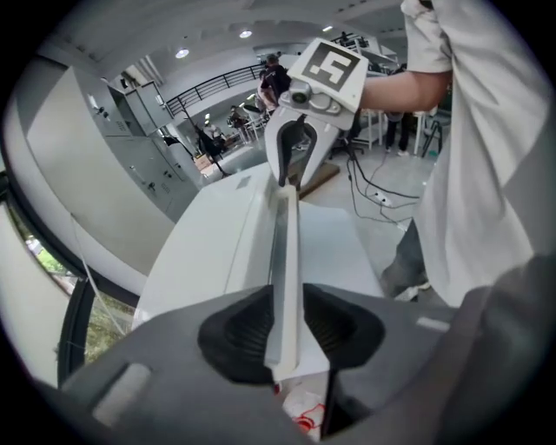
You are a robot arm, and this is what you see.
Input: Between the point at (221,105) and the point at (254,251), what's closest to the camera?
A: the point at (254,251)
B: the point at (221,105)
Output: A
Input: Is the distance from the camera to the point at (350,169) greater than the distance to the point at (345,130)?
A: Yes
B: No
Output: A
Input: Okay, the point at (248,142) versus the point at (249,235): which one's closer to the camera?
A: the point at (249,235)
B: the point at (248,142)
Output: A
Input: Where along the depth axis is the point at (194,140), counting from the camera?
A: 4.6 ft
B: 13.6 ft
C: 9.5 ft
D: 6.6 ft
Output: B
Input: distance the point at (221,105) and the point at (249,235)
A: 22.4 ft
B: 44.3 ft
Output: A
